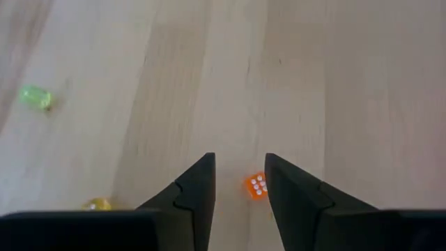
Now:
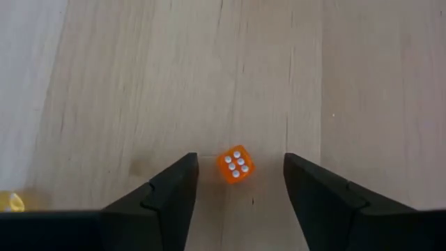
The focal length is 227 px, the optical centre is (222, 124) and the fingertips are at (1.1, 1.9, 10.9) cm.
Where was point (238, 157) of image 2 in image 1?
[261, 180]
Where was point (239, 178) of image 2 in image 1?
[261, 196]
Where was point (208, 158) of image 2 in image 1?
[239, 180]
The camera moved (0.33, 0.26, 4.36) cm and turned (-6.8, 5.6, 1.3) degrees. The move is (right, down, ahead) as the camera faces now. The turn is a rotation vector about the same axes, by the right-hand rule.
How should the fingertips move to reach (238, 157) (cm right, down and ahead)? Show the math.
In image 1: (261, 180)
Lens distortion: small
Corrected for the turn = (261, 180) rotated by (6.8, -5.6, -1.3) degrees = (239, 151)
Shift in y = 151 - 157 = -6 px, too small to triangulate
Depth by eye ≈ 9.9 cm
Right of the camera = (x - centre x) × depth / focal length = (238 - 222) × 9.9 / 227 = 0.7 cm
Down from the camera = (y - centre y) × depth / focal length = (157 - 124) × 9.9 / 227 = 1.4 cm
Offset = (right, down, depth) - fingertips = (0.7, 1.4, 9.9) - (1.1, 1.9, 10.9) = (-0.4, -0.5, -1.0) cm
Would closing now pinch that exact spot? yes
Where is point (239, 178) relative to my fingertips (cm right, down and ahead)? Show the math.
In image 1: (261, 196)
Lens distortion: small
Corrected for the turn = (261, 196) rotated by (6.8, -5.6, -1.3) degrees = (239, 166)
Shift in y = 166 - 178 = -12 px
Pixels from centre = 166 - 124 = 42 px
Depth = (focal length × move down - pixels from centre × move ahead) / shift = (227 × 0.26 - 42 × 4.36) / (-12) = (59.02 - 183.12) / (-12) = -124.1 / (-12) = 10.3 cm
Right of the camera = (x - centre x) × depth / focal length = (239 - 222) × 10.3 / 227 = 0.8 cm
Down from the camera = (y - centre y) × depth / focal length = (178 - 124) × 10.3 / 227 = 2.5 cm
Offset = (right, down, depth) - fingertips = (0.8, 2.5, 10.3) - (1.1, 1.9, 10.9) = (-0.3, 0.6, -0.6) cm
Would closing now pinch that exact spot? yes
